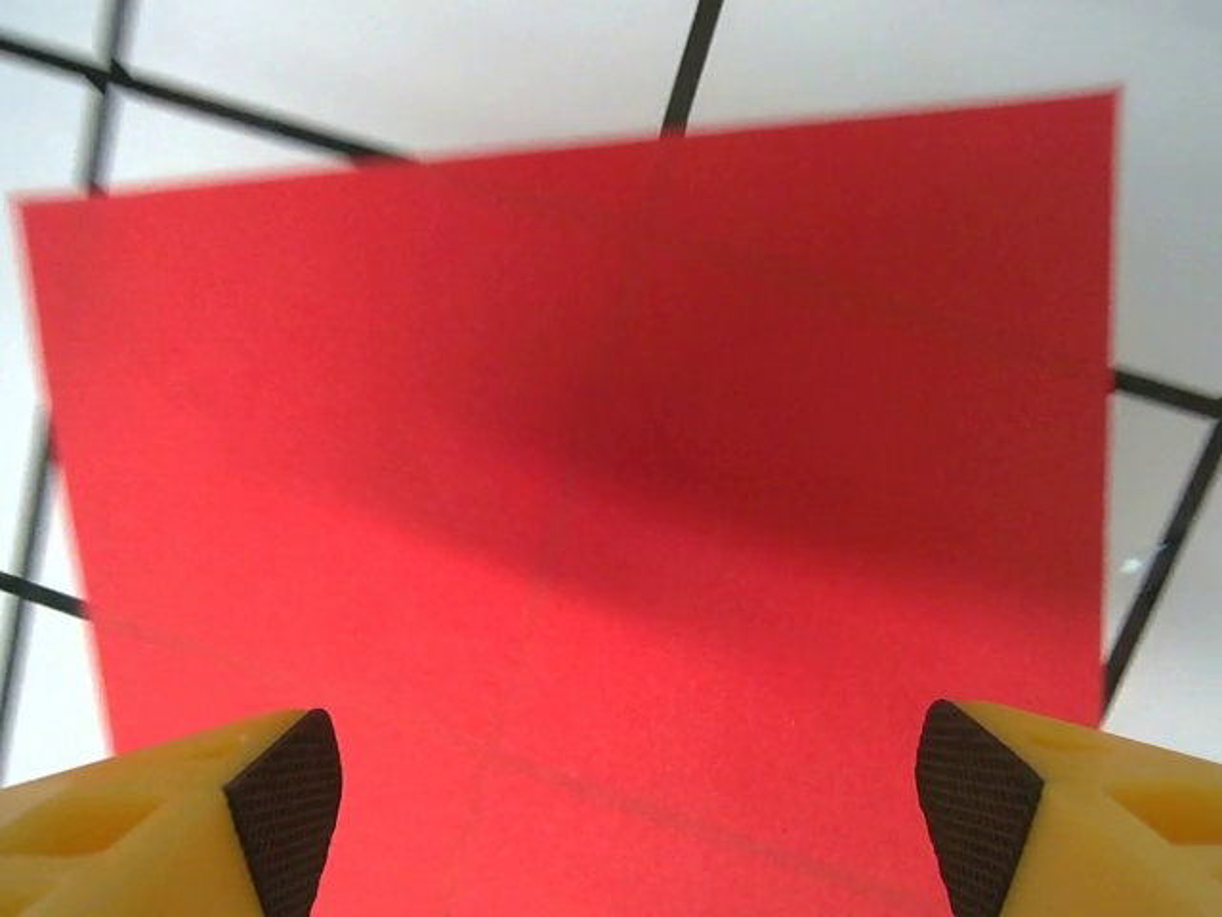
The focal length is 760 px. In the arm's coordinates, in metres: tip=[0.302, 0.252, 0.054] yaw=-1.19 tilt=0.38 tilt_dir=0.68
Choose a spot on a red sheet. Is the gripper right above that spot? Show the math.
Red sheet: pixel (621, 472)
Going straight down, the gripper lands at: (653, 631)
Error right in the picture ≈ -0.005 m
Error up in the picture ≈ 0.029 m
Picture right, in the arm's axes = (cos(yaw), sin(yaw)) = (cos(-1.19), sin(-1.19)) = (0.372, -0.928)
Picture up, in the arm's axes = (-sin(yaw), cos(yaw)) = (0.928, 0.372)
Move = error right · picture right + error up · picture up = -0.005 · (0.372, -0.928) + 0.029 · (0.928, 0.372) = (0.025, 0.015) m
Goal = tip + move = (0.302, 0.252) + (0.025, 0.015) = (0.327, 0.267) m
Distance to move = √(0.025² + 0.015²) = 0.029 m
Lined up (within 0.02 m)? 0.029 ≥ 0.02, so no
